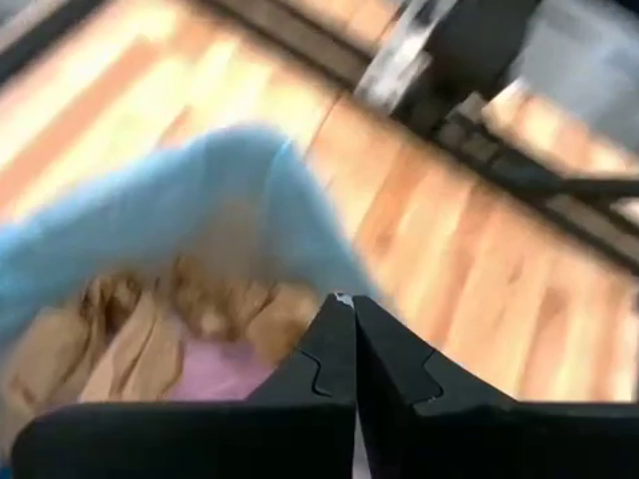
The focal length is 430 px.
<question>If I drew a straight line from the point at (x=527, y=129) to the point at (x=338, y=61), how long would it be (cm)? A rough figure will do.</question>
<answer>27</answer>
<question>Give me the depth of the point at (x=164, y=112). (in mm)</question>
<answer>443</answer>
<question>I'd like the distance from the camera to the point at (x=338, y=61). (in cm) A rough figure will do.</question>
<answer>52</answer>
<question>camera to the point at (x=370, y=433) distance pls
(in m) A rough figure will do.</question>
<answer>0.08</answer>
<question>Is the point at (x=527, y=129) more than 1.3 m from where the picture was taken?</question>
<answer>no</answer>
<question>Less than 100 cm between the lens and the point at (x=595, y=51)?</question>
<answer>no</answer>
